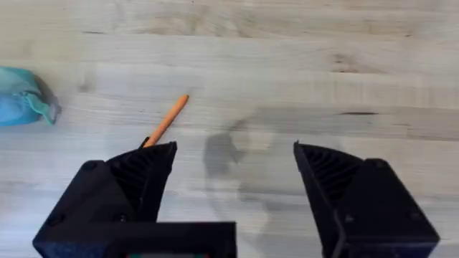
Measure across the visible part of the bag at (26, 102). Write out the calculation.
Actual size ≈ 7.6 cm
Endpoints: (26, 70), (26, 123)
Apparent size = 123 - 70 = 53 px
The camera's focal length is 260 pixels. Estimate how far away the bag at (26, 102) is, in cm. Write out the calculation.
Distance = focal length · actual size / apparent size = 260 · 7.6 / 53 = 37.3 cm
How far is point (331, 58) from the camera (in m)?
0.378
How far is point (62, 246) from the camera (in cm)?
9.7
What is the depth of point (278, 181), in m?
0.378
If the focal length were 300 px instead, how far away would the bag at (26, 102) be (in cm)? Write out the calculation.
Distance = focal length · actual size / apparent size = 300 · 7.6 / 53 = 43.0 cm
